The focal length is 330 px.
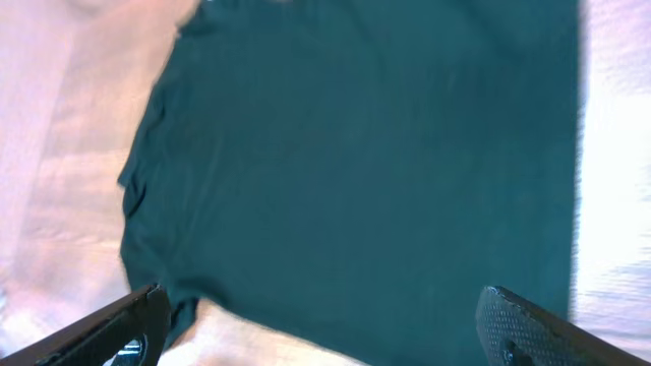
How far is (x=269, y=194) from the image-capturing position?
393 mm

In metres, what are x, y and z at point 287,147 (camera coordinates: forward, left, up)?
(0.393, 0.042, 0.040)

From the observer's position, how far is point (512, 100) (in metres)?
0.275

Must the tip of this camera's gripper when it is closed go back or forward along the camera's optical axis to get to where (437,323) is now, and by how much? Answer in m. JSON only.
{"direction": "forward", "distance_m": 0.174}

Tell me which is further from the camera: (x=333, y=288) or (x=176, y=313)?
(x=176, y=313)

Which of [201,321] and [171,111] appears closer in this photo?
[201,321]

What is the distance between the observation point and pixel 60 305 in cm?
60.6

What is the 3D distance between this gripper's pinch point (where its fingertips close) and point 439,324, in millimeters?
215

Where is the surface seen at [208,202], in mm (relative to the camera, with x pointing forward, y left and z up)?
(448, 155, -29)

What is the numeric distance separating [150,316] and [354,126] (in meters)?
0.292

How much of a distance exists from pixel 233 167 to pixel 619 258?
1.279 feet

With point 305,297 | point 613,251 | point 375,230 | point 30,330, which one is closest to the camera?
point 613,251

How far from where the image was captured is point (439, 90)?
31.0 centimetres

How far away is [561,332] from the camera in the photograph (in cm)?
6.4

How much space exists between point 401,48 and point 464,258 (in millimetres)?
217

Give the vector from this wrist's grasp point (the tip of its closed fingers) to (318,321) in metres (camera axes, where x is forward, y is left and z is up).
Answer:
(0.231, 0.003, -0.104)

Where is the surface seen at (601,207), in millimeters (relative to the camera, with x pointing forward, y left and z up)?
(230, -197, -18)

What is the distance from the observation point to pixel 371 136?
13.28 inches

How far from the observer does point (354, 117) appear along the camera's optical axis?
353 millimetres

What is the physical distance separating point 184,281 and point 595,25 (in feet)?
1.663

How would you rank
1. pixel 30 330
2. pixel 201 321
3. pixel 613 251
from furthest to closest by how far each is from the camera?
pixel 30 330 > pixel 201 321 > pixel 613 251

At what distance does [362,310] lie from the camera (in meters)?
0.305

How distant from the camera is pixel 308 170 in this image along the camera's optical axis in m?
0.370

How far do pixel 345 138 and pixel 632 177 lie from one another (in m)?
0.232

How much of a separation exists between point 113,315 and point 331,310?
27.3 centimetres

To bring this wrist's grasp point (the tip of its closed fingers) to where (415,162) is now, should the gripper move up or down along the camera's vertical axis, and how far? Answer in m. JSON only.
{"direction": "up", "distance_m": 0.053}
